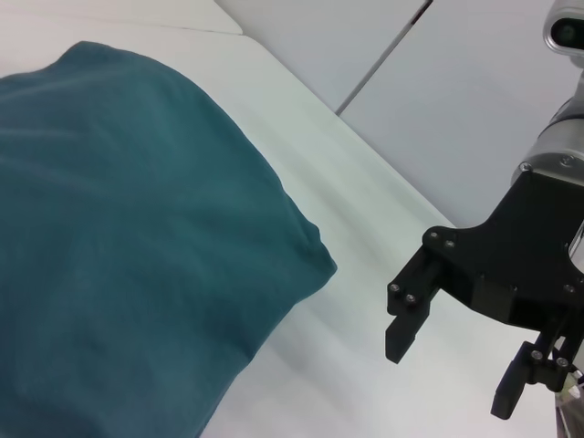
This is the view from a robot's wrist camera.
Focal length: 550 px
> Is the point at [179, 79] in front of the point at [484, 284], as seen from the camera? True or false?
False
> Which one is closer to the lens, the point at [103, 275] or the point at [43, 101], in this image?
point at [103, 275]
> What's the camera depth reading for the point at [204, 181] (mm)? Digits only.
326
